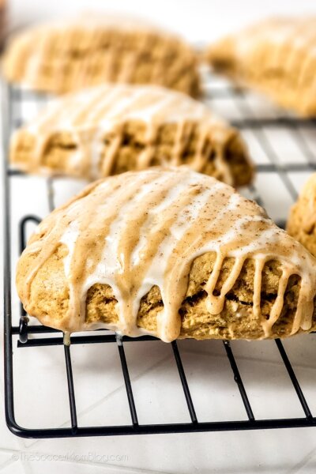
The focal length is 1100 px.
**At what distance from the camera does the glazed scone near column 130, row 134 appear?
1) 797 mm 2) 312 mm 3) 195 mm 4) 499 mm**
4

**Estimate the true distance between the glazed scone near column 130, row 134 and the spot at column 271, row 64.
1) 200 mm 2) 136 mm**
2

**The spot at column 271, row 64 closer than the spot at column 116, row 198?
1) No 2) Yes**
1

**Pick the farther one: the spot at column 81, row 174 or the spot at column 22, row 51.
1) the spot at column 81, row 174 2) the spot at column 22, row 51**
2

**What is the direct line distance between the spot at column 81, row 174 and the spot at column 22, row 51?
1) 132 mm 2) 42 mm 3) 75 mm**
1

